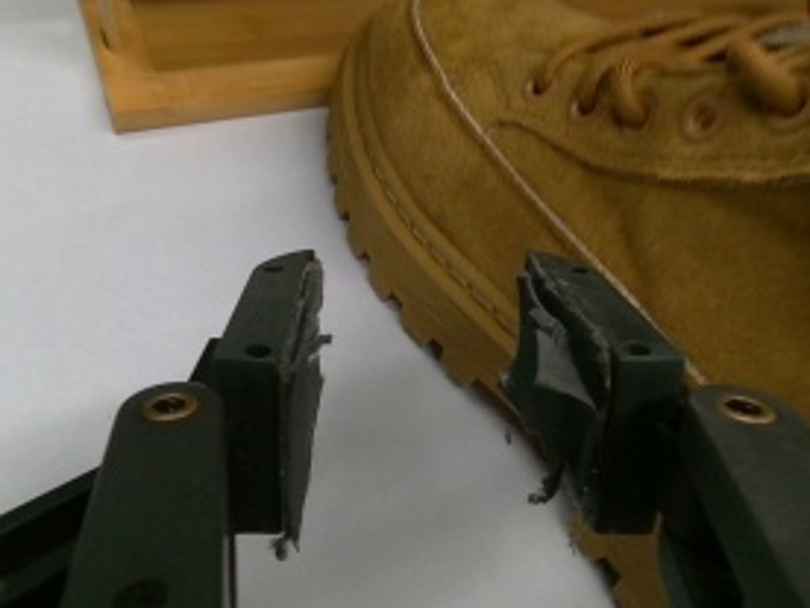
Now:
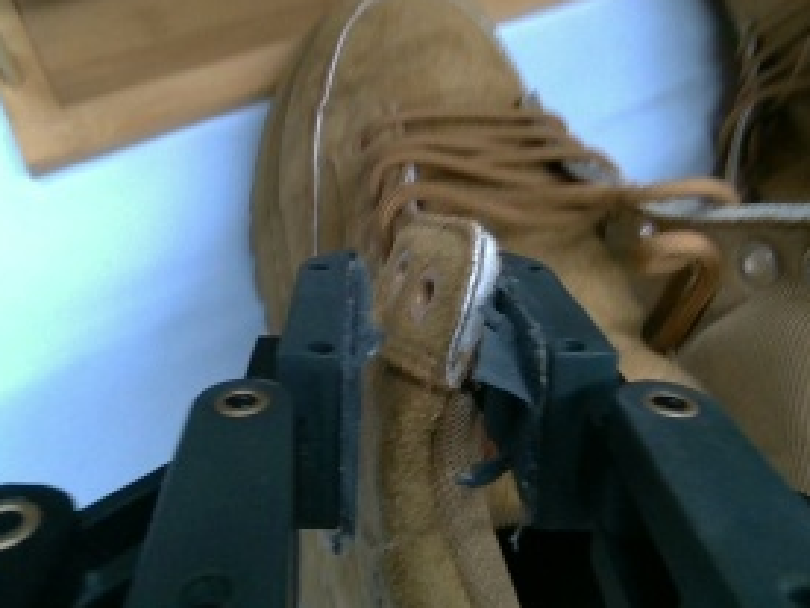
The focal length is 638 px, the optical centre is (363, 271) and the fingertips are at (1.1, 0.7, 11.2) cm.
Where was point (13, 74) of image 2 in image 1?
[116, 41]
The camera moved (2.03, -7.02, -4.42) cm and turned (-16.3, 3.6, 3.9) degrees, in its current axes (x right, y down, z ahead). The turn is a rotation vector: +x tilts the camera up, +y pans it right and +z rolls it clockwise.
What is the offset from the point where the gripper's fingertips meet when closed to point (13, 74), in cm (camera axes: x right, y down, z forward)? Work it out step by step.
Match in image 1: (116, 41)
Lens distortion: small
With the camera's turn undone = (116, 41) rotated by (16.3, -3.6, -3.9) degrees = (-2, -182)
Parallax in y = -182 - 74 = -256 px
Pixels from centre = -182 - 271 = -453 px
Depth = (focal length * move down - pixels from centre * move ahead) / parallax = (638 * (-7.02) - (-453) * (-4.42)) / (-256) = (-4478.76 - 2002.26) / (-256) = -6481.02 / (-256) = 25.3 cm
Right of the camera ≈ -14.1 cm
Down from the camera ≈ -7.9 cm
Offset = (right, down, depth) - fingertips = (-14.1, -7.9, 25.3) - (1.1, 0.7, 11.2) = (-15.2, -8.6, 14.1) cm
Is that point where the fingertips would close? no
